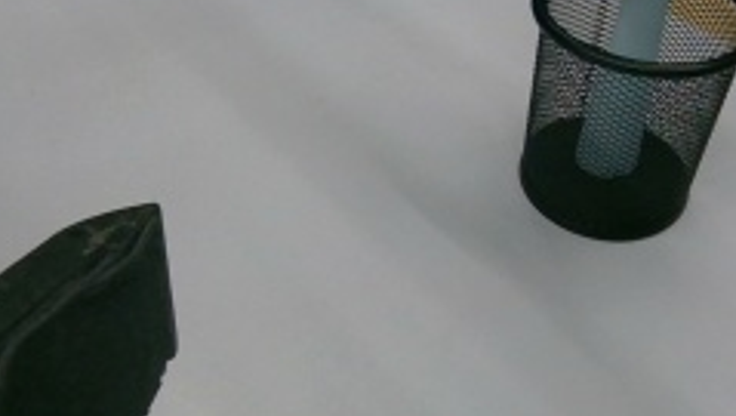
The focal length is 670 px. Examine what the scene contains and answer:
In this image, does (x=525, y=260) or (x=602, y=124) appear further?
(x=525, y=260)

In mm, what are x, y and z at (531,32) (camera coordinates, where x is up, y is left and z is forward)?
(112, -105, 416)

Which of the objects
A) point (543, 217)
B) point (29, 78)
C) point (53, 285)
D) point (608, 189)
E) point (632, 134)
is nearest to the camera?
point (53, 285)

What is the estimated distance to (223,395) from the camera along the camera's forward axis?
0.862 ft

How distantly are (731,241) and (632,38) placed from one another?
107mm

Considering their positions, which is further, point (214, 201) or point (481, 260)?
point (214, 201)

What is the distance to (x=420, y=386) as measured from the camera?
0.847ft

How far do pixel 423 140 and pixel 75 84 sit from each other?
0.677ft

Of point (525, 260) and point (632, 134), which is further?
point (525, 260)

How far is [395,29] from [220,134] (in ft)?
0.443

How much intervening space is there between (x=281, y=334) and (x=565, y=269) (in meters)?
0.124

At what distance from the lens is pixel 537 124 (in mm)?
288

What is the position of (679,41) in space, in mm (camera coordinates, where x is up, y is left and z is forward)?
(74, -139, 282)

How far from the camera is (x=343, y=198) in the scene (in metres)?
0.328

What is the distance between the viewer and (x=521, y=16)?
16.89 inches

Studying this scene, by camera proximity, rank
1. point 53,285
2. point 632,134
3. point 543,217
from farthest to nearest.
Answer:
point 543,217
point 632,134
point 53,285

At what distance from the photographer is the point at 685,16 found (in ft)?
0.905

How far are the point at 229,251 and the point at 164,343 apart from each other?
0.228 metres

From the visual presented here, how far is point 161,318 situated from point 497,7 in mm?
399

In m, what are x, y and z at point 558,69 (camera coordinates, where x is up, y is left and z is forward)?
(0.055, -0.076, 0.257)

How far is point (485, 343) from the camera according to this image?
268 millimetres

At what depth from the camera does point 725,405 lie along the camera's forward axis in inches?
9.53

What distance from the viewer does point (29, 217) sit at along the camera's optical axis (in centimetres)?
33.2
